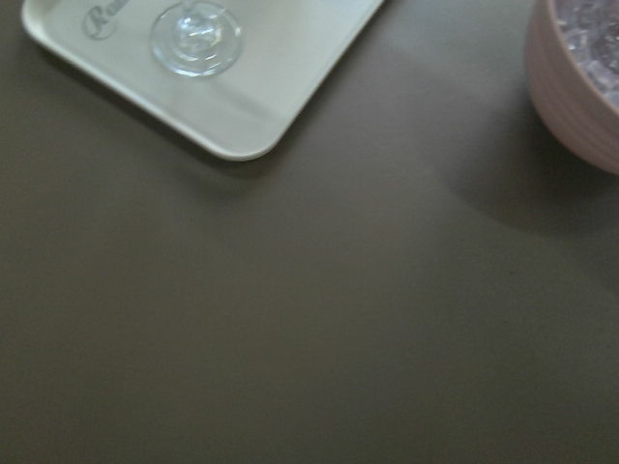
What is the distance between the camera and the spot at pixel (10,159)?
about 341 mm

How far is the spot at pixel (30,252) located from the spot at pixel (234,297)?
about 144 mm

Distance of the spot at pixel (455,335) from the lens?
about 310 mm

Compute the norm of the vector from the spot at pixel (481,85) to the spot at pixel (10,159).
about 399 mm

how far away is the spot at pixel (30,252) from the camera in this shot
about 309 mm

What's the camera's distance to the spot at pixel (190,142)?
about 364 mm

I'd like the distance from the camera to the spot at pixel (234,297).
about 309 mm

